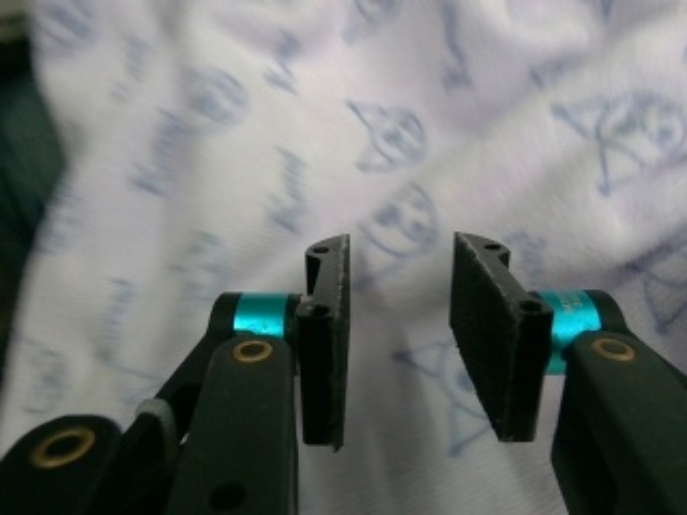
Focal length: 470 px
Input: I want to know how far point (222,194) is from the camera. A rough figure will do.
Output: approx. 0.17 meters
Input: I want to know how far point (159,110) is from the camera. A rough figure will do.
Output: approx. 0.18 meters
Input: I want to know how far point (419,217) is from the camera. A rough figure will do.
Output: approx. 0.16 meters
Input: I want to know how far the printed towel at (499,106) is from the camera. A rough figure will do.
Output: approx. 0.17 meters
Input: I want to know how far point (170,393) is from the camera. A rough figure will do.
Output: approx. 0.07 meters
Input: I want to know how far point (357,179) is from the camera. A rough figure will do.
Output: approx. 0.17 meters
